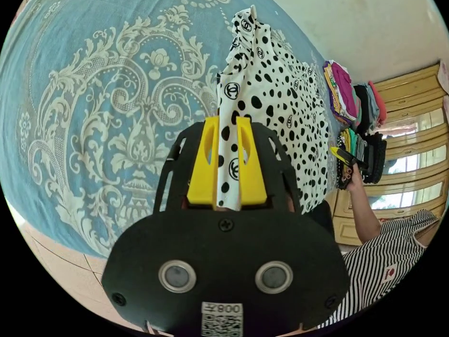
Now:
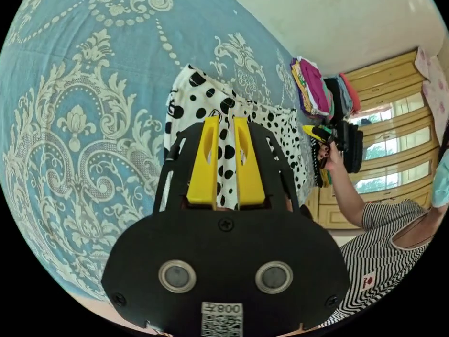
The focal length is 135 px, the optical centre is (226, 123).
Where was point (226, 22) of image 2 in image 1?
[270, 20]
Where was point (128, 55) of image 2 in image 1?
[203, 27]
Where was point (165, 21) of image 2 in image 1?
[226, 11]
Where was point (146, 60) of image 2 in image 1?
[216, 34]
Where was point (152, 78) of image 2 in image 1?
[221, 47]
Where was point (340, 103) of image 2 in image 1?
[367, 111]
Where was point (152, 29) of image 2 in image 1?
[218, 14]
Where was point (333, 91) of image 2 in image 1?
[361, 98]
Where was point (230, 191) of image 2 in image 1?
hidden
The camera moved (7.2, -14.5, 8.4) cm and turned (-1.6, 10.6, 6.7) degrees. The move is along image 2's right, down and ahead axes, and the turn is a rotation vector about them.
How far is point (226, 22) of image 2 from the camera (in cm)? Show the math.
Match in image 1: (270, 20)
Lens distortion: too large to triangulate
Estimated depth ≈ 60.1 cm
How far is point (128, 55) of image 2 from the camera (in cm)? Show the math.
Match in image 1: (203, 27)
Lens distortion: too large to triangulate
Estimated depth ≈ 27.3 cm
